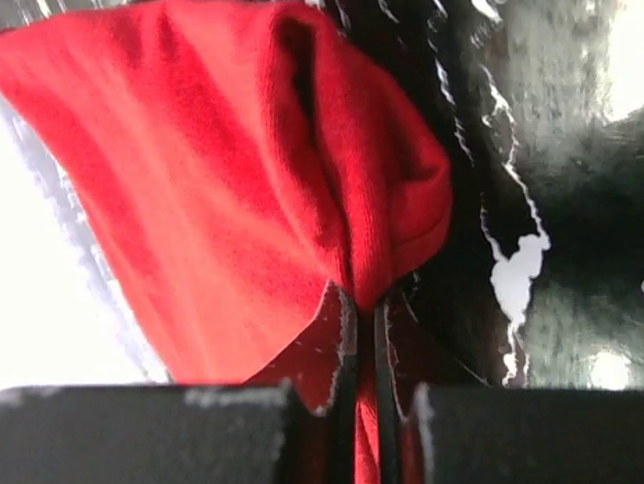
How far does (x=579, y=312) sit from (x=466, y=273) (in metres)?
0.031

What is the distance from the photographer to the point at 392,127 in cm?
12.2

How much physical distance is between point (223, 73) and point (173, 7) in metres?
0.033

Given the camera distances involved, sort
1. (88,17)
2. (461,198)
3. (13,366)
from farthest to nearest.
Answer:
(13,366), (88,17), (461,198)

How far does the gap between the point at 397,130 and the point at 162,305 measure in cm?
17.5

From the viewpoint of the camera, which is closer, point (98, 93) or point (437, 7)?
point (437, 7)

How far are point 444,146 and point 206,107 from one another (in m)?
0.074

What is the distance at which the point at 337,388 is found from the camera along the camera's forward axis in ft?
0.246

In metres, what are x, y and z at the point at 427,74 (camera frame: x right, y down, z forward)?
(0.023, -0.037, 0.116)

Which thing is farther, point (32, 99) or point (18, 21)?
point (18, 21)

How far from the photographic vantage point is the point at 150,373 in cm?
68.5

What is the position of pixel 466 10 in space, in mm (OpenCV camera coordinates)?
(28, -45, 101)

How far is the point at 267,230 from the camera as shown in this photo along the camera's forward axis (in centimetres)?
15.9

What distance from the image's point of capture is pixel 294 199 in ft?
0.415

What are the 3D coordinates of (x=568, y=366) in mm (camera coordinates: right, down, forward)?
(57, 29, 123)

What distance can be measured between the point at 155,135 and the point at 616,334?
14.8 centimetres

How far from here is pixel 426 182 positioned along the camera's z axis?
119 mm

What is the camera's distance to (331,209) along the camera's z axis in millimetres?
125

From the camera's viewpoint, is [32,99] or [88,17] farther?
[32,99]

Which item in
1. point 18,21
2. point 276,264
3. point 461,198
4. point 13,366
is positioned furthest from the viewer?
point 13,366

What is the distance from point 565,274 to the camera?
4.40 inches

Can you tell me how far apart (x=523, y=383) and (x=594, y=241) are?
52 millimetres

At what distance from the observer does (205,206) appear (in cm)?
18.0
